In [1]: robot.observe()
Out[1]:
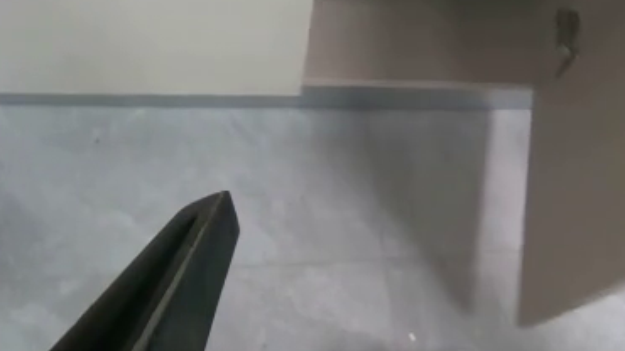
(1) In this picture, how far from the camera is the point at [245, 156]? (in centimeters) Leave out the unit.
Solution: 89.5
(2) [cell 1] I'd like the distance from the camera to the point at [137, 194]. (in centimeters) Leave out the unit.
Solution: 85.1
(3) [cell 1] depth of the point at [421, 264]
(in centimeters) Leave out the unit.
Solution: 83.7
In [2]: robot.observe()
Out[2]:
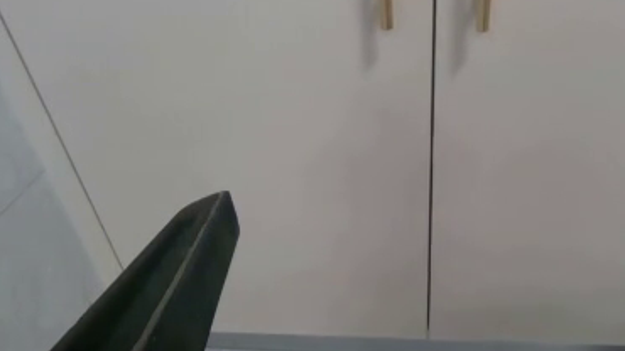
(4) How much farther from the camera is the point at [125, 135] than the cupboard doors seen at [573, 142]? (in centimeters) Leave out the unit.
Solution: 9.4
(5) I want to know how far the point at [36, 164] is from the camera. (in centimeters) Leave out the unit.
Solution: 65.4
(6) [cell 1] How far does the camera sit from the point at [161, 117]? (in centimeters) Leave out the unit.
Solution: 90.8
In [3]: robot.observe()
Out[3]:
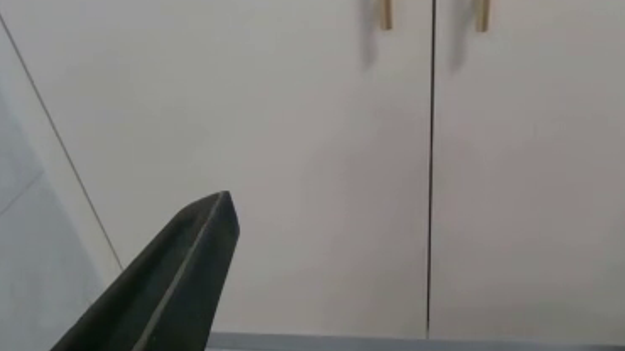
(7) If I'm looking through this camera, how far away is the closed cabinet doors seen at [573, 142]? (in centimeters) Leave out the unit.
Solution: 52.0
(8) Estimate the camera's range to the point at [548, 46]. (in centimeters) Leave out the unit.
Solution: 47.5
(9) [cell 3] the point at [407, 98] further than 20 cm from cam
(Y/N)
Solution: Y.
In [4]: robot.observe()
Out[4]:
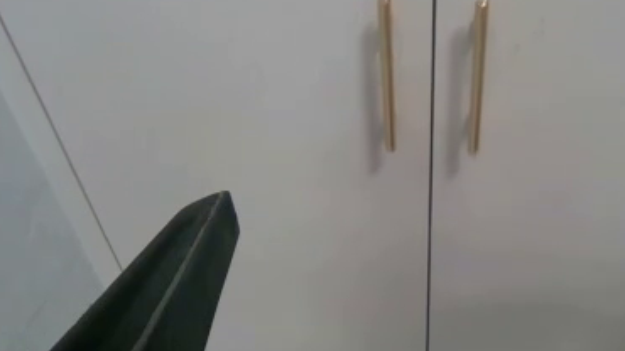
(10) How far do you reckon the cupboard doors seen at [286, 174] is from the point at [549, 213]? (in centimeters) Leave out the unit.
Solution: 29.3
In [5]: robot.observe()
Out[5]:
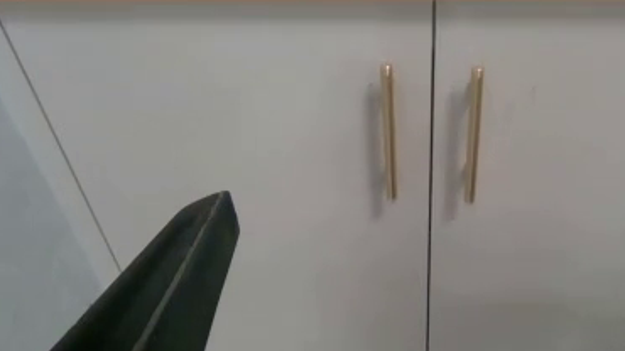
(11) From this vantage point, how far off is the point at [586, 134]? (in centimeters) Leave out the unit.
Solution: 50.6
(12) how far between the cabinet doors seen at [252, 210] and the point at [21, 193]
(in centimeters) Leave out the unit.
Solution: 24.5
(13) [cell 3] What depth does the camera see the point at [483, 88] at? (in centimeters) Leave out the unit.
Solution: 50.9
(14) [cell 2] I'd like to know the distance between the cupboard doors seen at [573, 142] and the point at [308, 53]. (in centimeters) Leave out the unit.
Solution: 27.5
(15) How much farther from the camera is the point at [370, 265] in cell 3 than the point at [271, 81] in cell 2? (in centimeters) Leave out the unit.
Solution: 11.7
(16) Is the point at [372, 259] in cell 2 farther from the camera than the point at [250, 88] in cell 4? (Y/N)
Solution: Y.
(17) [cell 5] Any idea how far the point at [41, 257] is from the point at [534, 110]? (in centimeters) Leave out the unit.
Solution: 56.4
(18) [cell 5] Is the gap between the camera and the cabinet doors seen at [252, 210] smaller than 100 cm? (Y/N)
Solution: Y.
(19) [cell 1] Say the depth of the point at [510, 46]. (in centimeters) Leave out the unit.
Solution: 87.0
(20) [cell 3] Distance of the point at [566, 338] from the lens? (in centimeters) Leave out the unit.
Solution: 68.1
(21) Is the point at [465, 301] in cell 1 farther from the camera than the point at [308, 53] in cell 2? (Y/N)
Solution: Y.
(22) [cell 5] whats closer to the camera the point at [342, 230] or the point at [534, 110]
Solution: point at [534, 110]
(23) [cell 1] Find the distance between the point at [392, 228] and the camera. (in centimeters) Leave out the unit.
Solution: 86.0
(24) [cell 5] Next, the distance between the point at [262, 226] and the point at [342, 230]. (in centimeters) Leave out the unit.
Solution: 9.3
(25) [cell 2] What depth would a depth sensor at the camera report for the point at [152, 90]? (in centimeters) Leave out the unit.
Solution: 57.7
